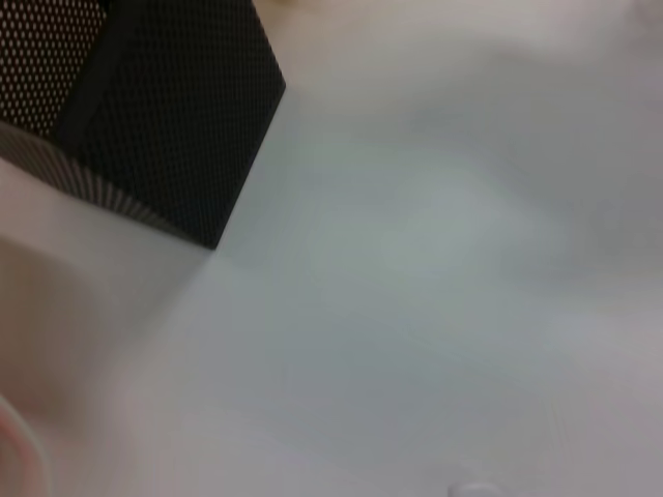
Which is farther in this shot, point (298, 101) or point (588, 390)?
point (298, 101)

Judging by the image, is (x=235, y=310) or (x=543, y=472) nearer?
(x=543, y=472)

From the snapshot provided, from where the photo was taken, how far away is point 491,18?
23.9cm

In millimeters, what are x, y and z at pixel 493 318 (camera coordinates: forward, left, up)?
(217, -58, -23)

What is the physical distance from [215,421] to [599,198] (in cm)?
15.5

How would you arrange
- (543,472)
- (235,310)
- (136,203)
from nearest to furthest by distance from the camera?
1. (136,203)
2. (543,472)
3. (235,310)

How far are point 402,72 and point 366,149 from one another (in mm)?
33

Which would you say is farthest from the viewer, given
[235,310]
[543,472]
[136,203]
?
[235,310]

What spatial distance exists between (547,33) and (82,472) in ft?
0.759

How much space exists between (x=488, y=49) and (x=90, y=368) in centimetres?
18.8

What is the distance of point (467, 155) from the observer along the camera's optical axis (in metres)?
0.229

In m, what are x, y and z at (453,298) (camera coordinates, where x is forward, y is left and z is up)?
(0.220, -0.045, -0.017)

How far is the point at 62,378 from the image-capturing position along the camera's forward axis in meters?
0.234

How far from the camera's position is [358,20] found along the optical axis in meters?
0.246

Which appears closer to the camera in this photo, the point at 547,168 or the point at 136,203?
the point at 136,203

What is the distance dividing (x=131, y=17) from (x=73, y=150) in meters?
0.032

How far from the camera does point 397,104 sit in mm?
237

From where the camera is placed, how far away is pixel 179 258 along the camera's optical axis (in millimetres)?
237

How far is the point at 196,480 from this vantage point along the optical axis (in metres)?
0.220

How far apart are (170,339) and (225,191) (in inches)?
2.28

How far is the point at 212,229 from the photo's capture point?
0.737ft

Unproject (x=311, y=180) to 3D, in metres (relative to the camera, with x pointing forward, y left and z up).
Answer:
(0.236, 0.005, 0.026)

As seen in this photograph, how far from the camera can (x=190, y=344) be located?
0.230 meters
